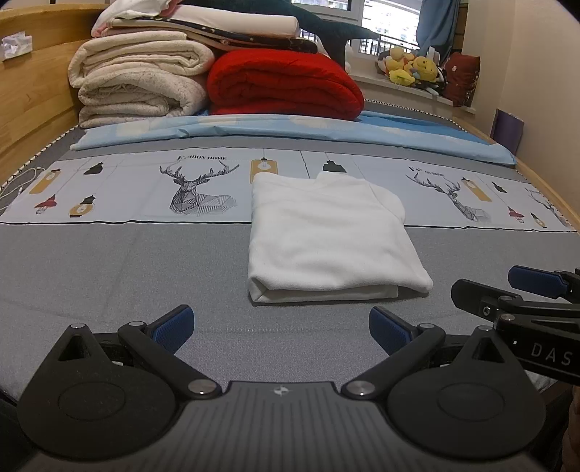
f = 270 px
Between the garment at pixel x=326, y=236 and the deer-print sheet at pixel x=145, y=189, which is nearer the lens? the garment
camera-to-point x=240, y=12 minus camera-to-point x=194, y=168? about 7.5 in
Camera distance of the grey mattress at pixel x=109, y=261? about 13.6 in
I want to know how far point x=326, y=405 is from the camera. about 2.1 in
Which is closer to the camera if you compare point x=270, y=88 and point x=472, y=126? point x=270, y=88
